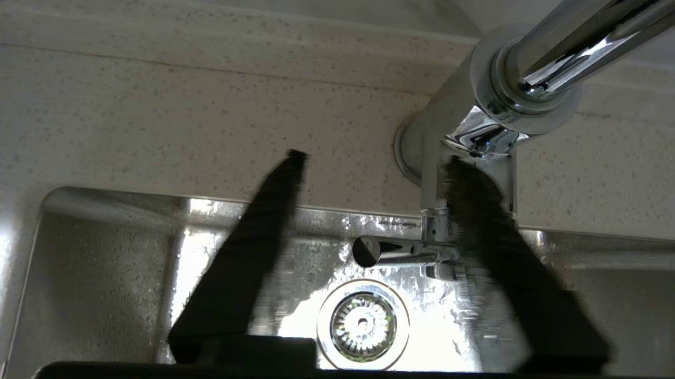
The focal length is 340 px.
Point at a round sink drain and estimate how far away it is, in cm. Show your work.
Position in the image: (364, 322)
Endpoints: (317, 324), (408, 324)
Span in pixels = 408 - 317 = 91 px
Actual span ≈ 11.8 cm
Depth = focal length × actual span / span in pixels = 340 × 11.8 / 91 = 44.1 cm
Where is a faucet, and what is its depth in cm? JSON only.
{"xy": [507, 98], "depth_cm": 13.0}
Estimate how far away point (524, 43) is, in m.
0.121
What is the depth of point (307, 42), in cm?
21.9
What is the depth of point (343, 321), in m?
0.440
